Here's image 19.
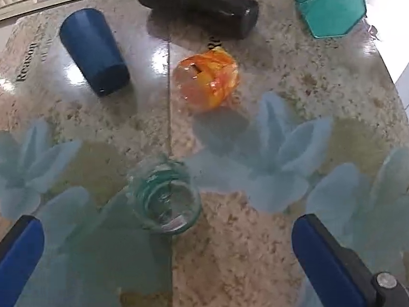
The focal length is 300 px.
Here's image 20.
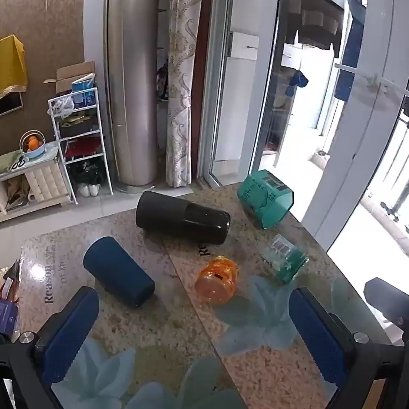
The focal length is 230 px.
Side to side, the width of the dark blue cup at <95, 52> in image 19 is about 6.2 centimeters.
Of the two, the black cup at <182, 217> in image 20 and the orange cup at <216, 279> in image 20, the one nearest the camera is the orange cup.
